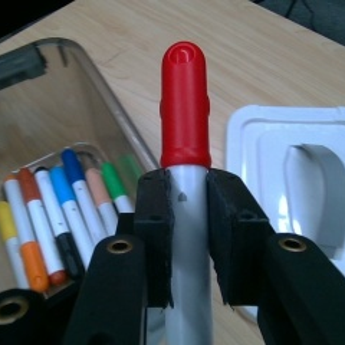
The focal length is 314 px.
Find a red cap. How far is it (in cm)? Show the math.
Position in the image: (186, 104)
Endpoints: (159, 105), (208, 104)
Span in the image = sqrt((208 - 159)^2 + (105 - 104)^2) = 49 px
Actual span ≈ 1.9 cm
Depth = focal length * actual span / span in the image = 314 * 1.9 / 49 = 12.2 cm
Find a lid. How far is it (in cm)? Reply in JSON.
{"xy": [322, 209], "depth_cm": 27.3}
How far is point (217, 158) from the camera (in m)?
0.352
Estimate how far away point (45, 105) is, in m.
0.324
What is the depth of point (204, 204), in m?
0.098
